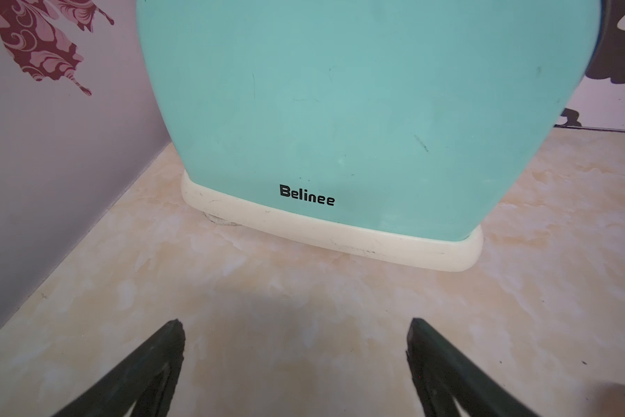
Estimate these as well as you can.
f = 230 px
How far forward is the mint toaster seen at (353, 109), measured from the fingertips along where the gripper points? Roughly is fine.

0.06 m

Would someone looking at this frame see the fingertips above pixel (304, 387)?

Yes

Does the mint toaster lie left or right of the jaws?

Right

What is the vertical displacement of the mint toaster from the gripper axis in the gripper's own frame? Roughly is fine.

Up: 0.07 m

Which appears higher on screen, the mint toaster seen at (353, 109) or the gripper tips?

The mint toaster seen at (353, 109)

